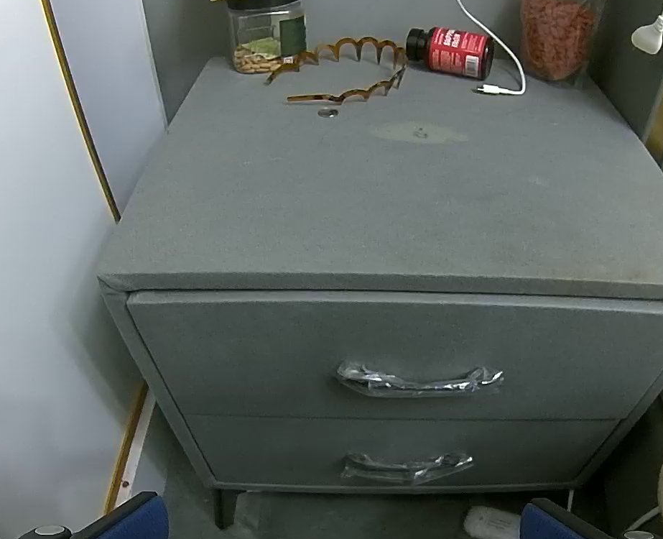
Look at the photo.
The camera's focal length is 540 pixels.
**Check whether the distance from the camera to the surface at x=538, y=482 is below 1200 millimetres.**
yes

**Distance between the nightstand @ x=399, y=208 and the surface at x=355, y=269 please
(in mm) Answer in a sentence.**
The surface at x=355, y=269 lies at a distance from the nightstand @ x=399, y=208 of about 72 millimetres.

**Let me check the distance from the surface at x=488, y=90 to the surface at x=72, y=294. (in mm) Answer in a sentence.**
Measured point to point, the surface at x=488, y=90 and the surface at x=72, y=294 are 486 millimetres apart.

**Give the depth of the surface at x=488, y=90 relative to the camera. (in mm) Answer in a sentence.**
Measured from the camera, the surface at x=488, y=90 is 525 millimetres away.

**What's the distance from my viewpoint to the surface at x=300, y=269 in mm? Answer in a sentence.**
The distance between the lens and the surface at x=300, y=269 is 335 millimetres.

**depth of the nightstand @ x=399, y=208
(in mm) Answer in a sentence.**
The scene depth at the nightstand @ x=399, y=208 is 380 millimetres.

